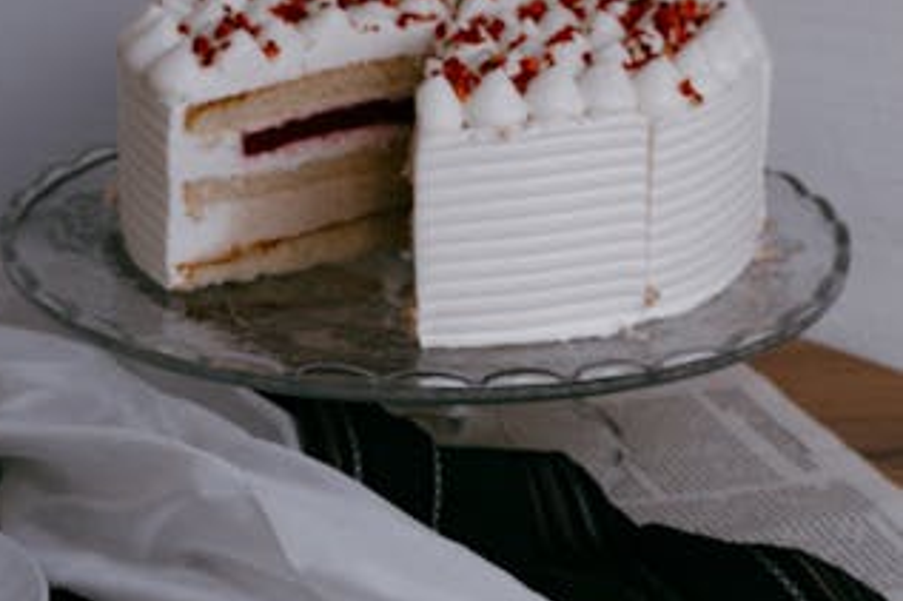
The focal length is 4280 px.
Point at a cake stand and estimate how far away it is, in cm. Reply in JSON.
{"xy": [377, 309], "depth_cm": 153.1}
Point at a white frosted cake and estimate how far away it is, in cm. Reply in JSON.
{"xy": [448, 129], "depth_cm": 147.9}
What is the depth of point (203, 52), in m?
1.526
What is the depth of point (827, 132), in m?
1.668
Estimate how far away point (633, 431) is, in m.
1.580
